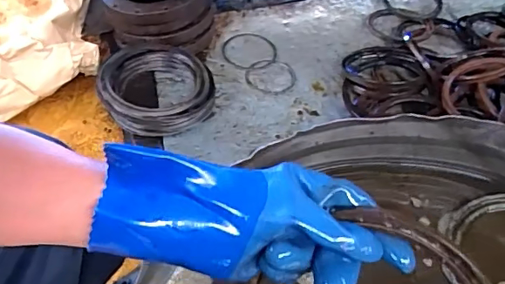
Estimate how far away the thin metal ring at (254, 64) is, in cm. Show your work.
Edge pixels: (220, 51), (277, 51)
True size ~ 13.6 cm
Apparent size = 277 - 220 = 57 px
Focal length ~ 490 px
Distance = focal length * true size / apparent size = 490 * 13.6 / 57 = 116.9 cm
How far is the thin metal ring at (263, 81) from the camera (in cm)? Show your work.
Edge pixels: (244, 76), (296, 77)
True size ~ 11.8 cm
Apparent size = sqrt((296 - 244)**2 + (77 - 76)**2) = 52 px
Distance = focal length * true size / apparent size = 490 * 11.8 / 52 = 111.2 cm
